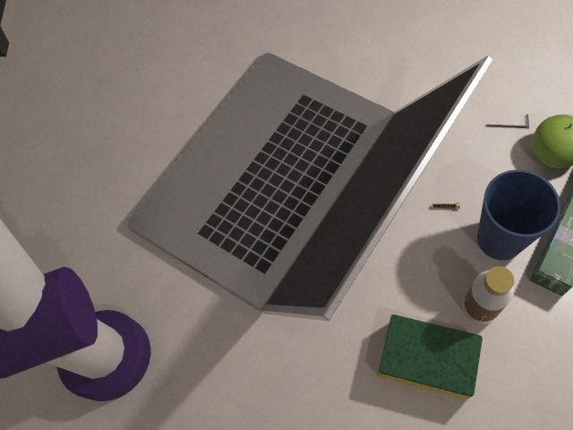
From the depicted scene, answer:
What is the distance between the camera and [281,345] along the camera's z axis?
0.718 meters

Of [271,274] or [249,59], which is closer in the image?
[271,274]

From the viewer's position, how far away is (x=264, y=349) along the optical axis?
2.356 feet

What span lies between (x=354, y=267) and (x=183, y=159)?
384 millimetres

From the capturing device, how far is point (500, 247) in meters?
0.681

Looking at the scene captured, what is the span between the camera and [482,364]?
679 millimetres

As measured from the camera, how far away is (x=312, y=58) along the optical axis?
2.953ft

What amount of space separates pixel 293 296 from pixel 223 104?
35.5 cm

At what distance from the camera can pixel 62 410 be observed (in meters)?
0.717

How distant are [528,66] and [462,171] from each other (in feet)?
0.700

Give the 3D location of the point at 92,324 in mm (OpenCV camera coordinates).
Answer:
(-195, 111, 590)

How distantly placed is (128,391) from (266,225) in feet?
0.882

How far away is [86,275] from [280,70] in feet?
1.349

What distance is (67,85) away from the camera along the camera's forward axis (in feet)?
3.056

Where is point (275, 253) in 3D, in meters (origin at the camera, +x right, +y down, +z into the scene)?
(-0.014, 0.050, 0.757)

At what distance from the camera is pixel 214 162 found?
827 millimetres

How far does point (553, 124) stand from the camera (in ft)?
2.400

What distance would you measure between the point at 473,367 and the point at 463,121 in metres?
0.362

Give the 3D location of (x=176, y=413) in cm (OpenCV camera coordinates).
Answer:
(-13.2, 23.9, 69.9)
